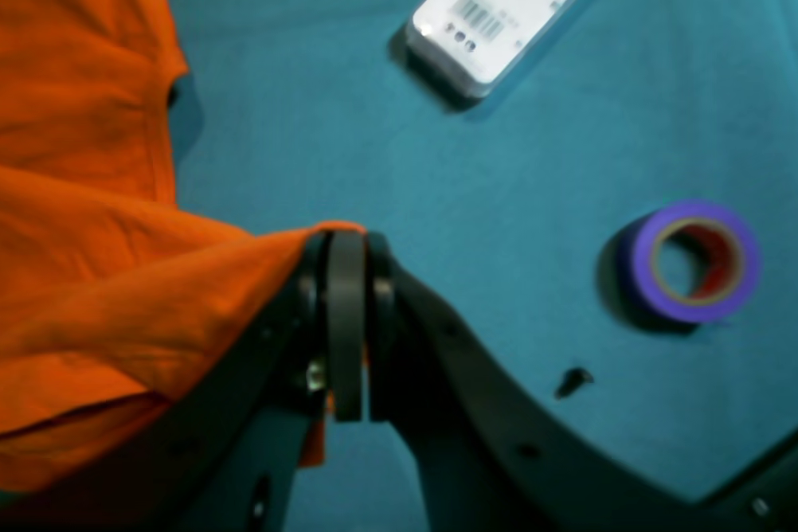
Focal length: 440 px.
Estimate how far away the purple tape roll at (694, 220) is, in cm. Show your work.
Actual size ≈ 5.6 cm
Opposite edges: (631, 293), (752, 233)
Apparent size = √((752 − 631)² + (293 − 233)²) = 135 px
Distance = focal length × actual size ÷ apparent size = 440 × 5.6 ÷ 135 = 18.3 cm
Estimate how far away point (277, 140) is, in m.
0.206
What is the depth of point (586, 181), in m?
0.202
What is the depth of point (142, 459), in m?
0.056
